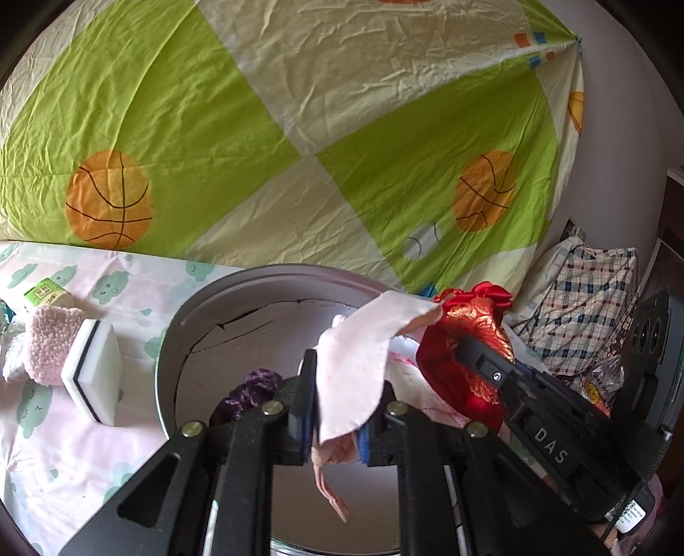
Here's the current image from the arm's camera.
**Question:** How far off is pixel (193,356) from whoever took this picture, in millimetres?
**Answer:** 190 mm.

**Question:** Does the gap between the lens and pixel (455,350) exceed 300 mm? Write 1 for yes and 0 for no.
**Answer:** 0

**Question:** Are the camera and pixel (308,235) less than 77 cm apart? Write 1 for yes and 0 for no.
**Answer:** 1

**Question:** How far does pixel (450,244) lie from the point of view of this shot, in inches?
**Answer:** 15.9 in.

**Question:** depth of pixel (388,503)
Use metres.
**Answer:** 0.143 m.

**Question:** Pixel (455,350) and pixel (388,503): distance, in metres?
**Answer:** 0.124 m.

